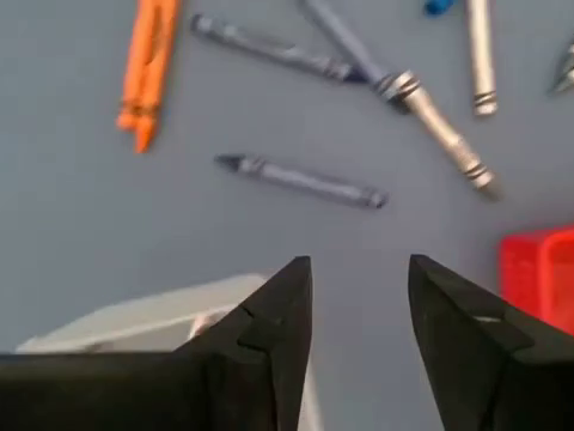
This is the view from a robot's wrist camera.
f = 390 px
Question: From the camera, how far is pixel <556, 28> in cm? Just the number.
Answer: 20.3

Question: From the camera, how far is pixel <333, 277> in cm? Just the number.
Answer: 22.1

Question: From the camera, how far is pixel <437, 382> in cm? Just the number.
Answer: 8.4

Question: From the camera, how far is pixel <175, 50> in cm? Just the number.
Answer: 20.4

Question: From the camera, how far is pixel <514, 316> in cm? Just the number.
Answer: 6.6

